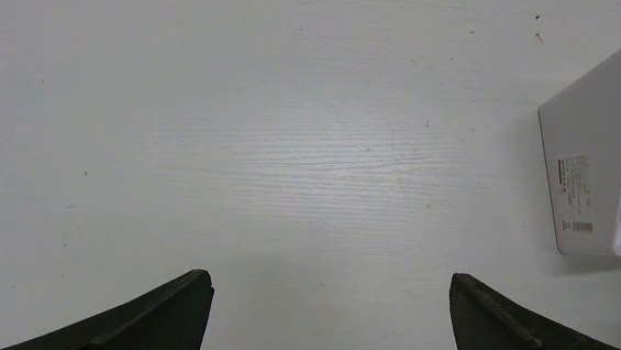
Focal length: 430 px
Does aligning the hand with the containers at (x=594, y=153) involve moving right?
A) Yes
B) No
Answer:
A
Would the gripper still be short of the containers at (x=594, y=153) after advancing 100 mm in the direction it points?
A) Yes
B) No
Answer:
A
